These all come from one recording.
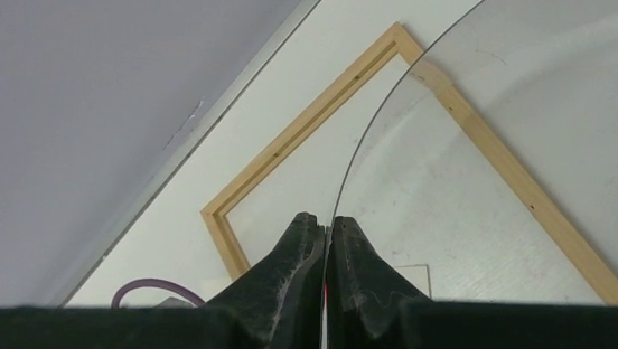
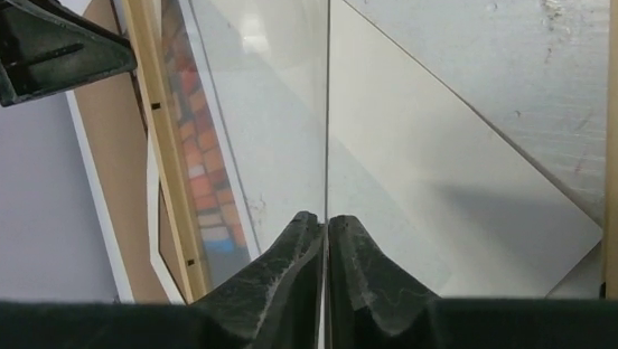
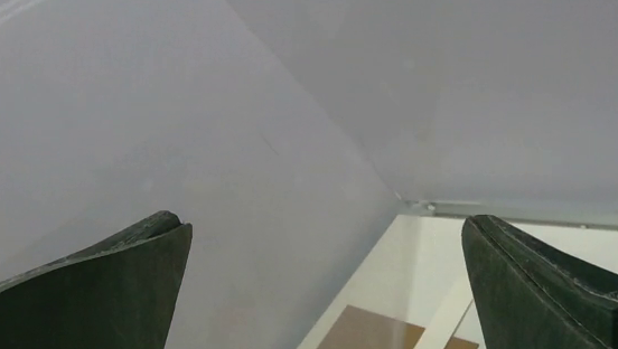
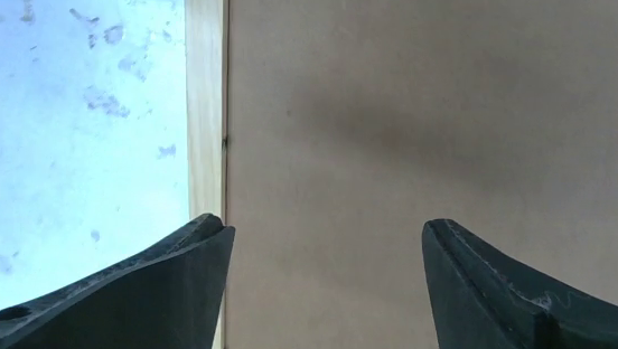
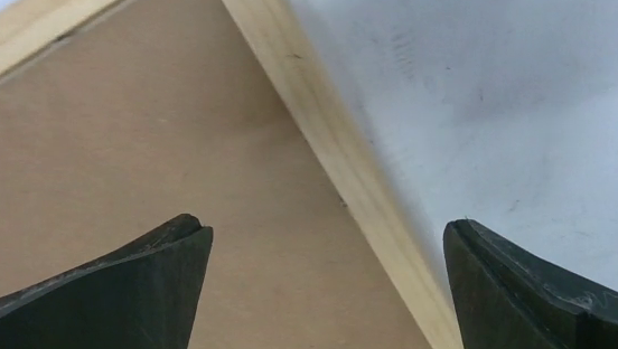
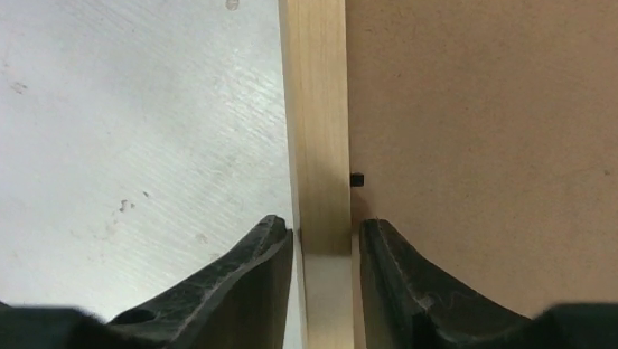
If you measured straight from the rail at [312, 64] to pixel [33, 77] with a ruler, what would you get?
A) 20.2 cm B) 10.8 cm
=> A)
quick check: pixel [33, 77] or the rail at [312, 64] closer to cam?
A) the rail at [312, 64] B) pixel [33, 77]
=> A)
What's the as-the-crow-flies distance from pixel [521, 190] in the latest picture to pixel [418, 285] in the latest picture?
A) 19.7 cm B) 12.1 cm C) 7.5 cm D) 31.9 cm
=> B)
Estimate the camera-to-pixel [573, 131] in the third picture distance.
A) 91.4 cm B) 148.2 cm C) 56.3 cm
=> C)
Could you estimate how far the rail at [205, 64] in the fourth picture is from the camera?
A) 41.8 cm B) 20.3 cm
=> B)
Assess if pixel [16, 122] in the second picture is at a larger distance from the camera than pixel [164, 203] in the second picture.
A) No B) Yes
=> B)
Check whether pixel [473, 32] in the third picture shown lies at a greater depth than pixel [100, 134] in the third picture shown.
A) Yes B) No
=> B)
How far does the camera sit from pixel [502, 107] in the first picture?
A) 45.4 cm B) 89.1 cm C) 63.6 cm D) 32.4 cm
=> A)
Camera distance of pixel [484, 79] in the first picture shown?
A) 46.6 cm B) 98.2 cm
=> A)
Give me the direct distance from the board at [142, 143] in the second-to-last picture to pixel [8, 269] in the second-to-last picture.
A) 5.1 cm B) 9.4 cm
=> B)
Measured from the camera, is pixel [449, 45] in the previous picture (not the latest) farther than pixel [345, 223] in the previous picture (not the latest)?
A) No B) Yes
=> A)
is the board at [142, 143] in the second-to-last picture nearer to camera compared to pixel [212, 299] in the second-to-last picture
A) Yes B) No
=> A)
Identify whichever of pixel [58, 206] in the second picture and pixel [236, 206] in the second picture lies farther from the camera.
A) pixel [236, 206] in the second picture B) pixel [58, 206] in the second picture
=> B)
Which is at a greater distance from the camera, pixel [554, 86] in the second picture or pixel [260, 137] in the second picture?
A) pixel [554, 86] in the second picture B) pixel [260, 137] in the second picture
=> B)
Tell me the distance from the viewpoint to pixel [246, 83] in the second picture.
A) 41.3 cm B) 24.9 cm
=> B)
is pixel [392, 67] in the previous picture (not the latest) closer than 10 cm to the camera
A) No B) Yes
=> A)
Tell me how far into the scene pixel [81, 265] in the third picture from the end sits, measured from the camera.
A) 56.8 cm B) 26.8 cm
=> B)
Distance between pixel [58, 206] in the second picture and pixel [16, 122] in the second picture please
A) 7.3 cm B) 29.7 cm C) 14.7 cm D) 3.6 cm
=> C)
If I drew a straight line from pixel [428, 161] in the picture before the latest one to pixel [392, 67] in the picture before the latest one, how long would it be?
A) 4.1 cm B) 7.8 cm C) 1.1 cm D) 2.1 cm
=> A)
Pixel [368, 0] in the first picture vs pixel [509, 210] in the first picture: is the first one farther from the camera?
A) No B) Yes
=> B)
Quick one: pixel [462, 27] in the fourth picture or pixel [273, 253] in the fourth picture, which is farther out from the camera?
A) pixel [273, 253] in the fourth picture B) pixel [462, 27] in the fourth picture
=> A)
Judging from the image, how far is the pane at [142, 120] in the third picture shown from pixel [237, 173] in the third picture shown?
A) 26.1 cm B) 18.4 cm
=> B)
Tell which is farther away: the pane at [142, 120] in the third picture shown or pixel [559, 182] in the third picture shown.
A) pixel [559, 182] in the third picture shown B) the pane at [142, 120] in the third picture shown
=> B)
